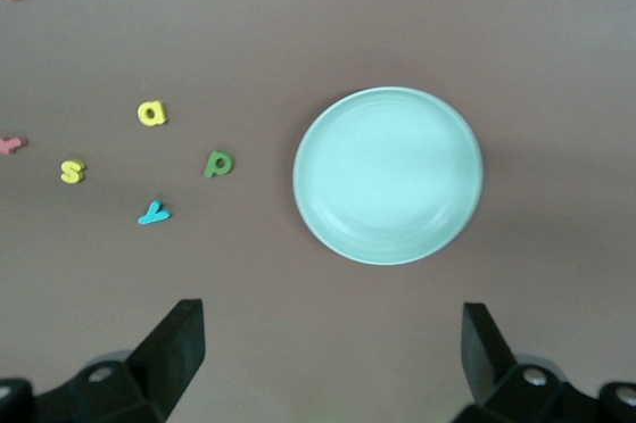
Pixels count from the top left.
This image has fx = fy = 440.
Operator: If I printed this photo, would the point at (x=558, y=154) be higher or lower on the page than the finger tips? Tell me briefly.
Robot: In the photo, the point at (x=558, y=154) appears higher than the finger tips.
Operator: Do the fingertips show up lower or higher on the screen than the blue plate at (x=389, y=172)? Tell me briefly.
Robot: In the camera image, the fingertips appear lower than the blue plate at (x=389, y=172).
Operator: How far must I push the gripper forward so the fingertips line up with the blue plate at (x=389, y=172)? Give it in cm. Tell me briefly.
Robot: About 32.5 centimeters, forward only.
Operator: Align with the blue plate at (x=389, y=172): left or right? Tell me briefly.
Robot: My answer: right.
